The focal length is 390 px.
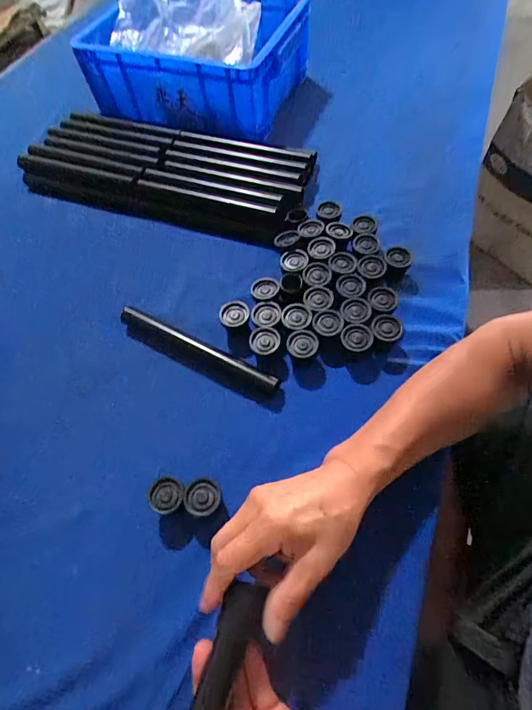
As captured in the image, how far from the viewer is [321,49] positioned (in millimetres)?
608

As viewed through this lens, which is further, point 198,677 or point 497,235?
point 497,235

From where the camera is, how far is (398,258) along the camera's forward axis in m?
0.491

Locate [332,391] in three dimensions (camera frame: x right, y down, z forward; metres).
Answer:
(0.076, 0.041, 0.451)

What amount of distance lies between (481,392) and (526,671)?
24.8 centimetres

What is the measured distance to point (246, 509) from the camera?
0.311m

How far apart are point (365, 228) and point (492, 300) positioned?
3.627 ft

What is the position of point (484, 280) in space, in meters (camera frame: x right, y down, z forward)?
(0.770, -0.262, 1.382)

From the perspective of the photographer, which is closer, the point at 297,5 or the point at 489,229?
the point at 297,5

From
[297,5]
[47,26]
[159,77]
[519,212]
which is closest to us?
[159,77]

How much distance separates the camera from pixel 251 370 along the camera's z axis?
1.465 ft

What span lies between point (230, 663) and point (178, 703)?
0.098m

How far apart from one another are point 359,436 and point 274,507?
0.117 metres

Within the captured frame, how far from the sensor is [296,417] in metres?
0.450

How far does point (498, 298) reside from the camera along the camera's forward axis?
4.600 ft

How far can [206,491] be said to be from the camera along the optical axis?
1.237 ft

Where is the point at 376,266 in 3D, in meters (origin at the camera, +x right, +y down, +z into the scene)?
(0.138, -0.110, 0.490)

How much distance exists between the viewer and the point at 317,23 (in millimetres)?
526

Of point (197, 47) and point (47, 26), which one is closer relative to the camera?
point (197, 47)

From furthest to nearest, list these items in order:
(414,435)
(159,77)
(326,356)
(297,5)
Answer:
(297,5)
(159,77)
(326,356)
(414,435)

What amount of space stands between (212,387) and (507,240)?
4.088ft

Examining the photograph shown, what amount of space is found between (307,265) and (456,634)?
42.6 cm

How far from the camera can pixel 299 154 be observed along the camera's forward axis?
58.8 centimetres
